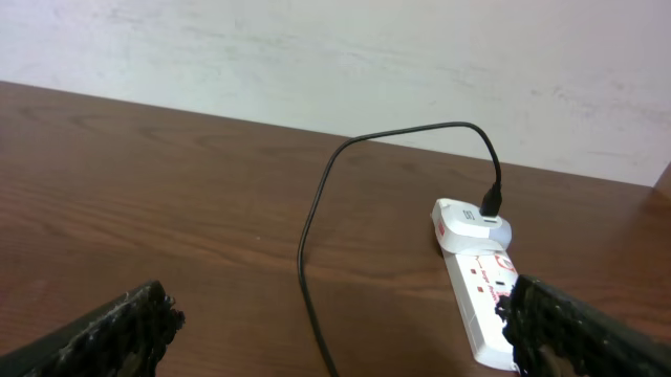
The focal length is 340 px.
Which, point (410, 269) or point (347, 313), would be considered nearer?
point (347, 313)

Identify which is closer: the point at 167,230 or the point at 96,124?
the point at 167,230

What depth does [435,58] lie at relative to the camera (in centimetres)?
54.4

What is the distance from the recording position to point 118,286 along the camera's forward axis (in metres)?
0.286

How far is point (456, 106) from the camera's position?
0.581 m

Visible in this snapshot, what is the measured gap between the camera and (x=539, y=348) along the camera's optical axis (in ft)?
0.274

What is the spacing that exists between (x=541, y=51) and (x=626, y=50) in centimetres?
12.3

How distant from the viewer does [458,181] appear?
0.536m

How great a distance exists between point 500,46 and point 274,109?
38.4cm

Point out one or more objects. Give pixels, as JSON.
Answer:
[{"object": "cable", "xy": [309, 220]}]

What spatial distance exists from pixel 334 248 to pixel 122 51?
1.675 feet

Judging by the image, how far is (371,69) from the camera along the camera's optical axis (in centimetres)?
56.0

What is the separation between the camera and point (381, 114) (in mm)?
598

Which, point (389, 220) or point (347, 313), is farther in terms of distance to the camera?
point (389, 220)

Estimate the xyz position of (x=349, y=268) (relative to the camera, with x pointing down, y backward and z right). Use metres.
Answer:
(0.082, -0.341, 0.017)

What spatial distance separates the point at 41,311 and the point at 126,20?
0.480 m

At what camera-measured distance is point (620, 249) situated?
440mm

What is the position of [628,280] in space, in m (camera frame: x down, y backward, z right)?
(0.108, -0.391, 0.344)
